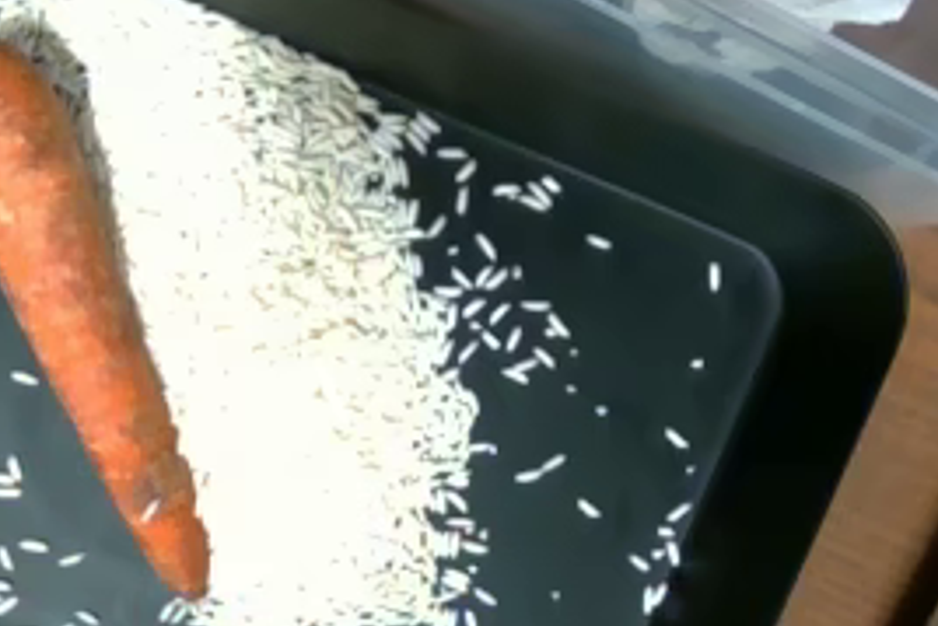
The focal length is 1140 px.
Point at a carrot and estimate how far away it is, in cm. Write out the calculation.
Position in the image: (1, 120)
Opposite edges: (31, 344), (132, 304)
Apparent size = sqrt((132 - 31)**2 + (344 - 304)**2) = 109 px
Real size ~ 2.4 cm
Distance from the camera = focal length * real size / apparent size = 1140 * 2.4 / 109 = 25.1 cm
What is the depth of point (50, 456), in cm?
27.0
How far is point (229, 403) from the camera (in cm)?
27.0
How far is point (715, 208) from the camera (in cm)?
26.8
